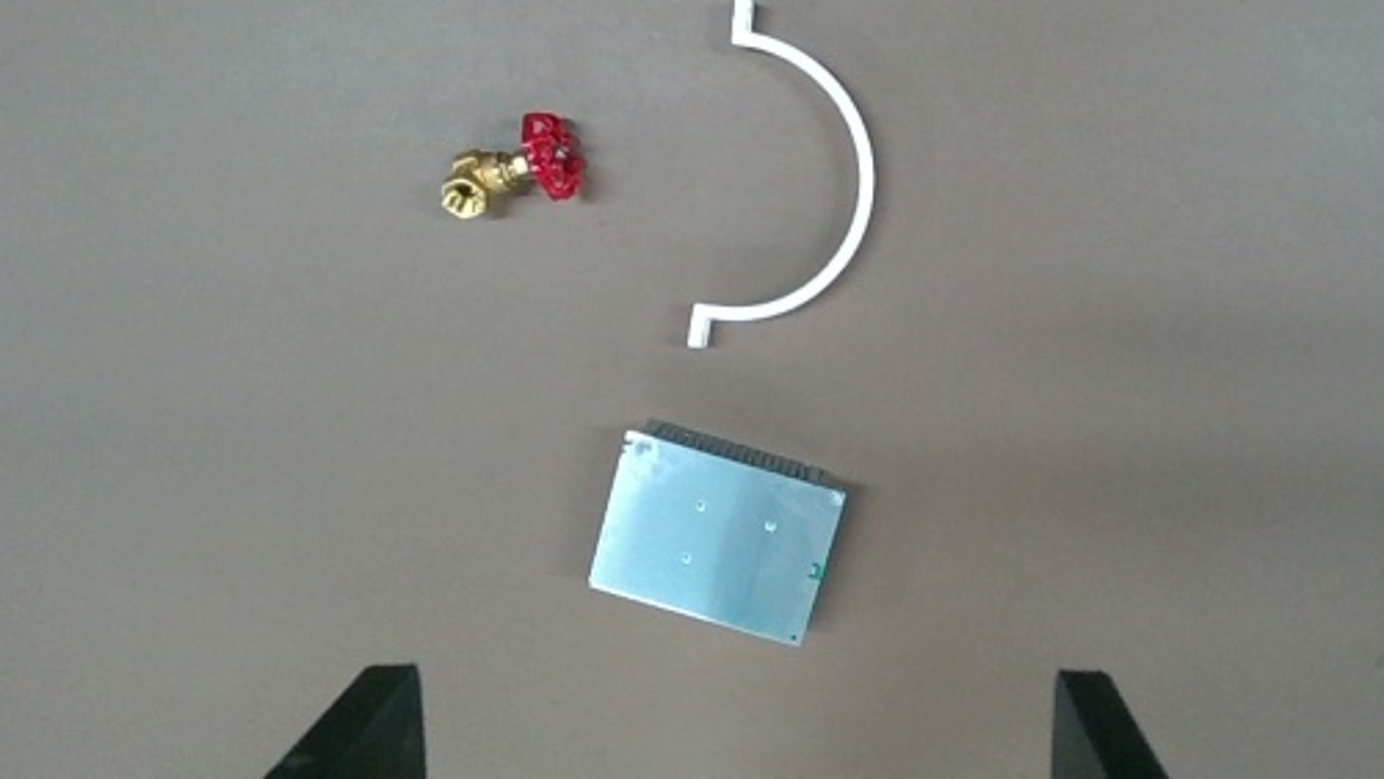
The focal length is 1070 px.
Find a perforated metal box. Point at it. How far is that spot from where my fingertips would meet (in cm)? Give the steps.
Where the fingertips would meet: pixel (737, 728), depth ≈ 16.4 cm
Perforated metal box: pixel (719, 531), depth ≈ 61.9 cm
Ahead = object depth - fingertip depth = 61.9 - 16.4 = 45.5 cm
Right of the fingertips ≈ -3.9 cm
Down from the fingertips ≈ 5.8 cm
Distance = √(ahead² + right² + down²) = √(45.5² + (-3.9)² + 5.8²) = 46.0 cm
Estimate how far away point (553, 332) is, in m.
0.65
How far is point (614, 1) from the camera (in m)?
0.61
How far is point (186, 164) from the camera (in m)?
0.64
